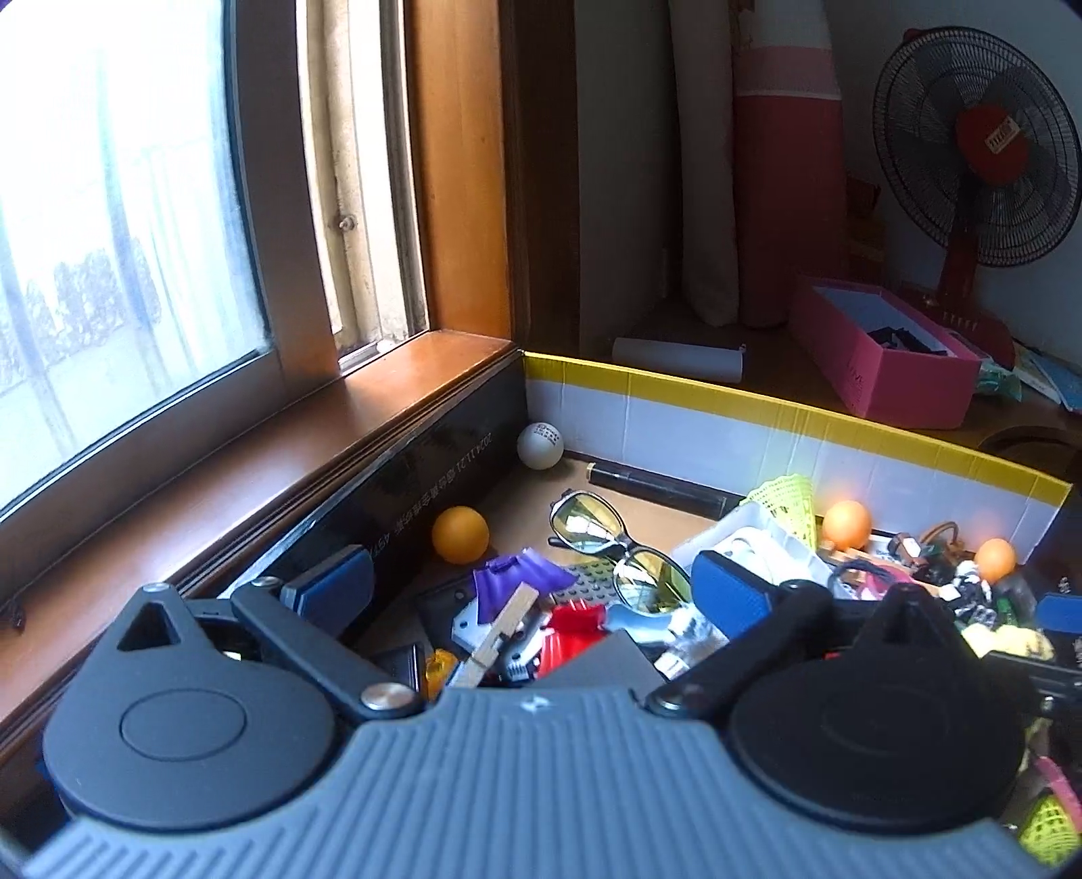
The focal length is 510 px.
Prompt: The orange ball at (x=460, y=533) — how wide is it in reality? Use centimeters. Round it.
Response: 4

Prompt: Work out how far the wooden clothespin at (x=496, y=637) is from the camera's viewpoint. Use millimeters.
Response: 255

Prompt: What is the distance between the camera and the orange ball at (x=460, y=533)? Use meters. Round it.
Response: 0.33

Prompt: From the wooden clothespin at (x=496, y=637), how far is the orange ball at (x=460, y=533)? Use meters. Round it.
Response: 0.09

